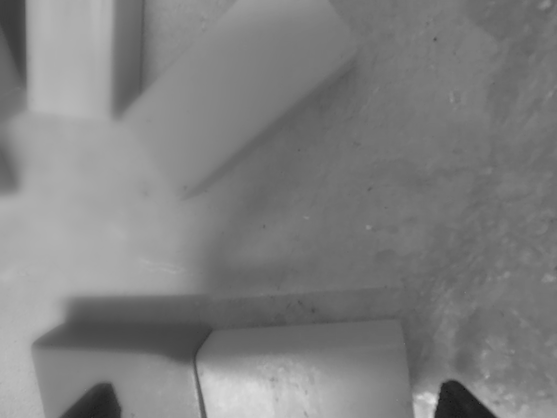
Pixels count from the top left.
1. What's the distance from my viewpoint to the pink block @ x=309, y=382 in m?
The pink block @ x=309, y=382 sits 0.10 metres from the camera.
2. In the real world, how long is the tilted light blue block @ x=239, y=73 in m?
The overall length of the tilted light blue block @ x=239, y=73 works out to 0.06 metres.
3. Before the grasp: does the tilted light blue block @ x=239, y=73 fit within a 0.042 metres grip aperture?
yes
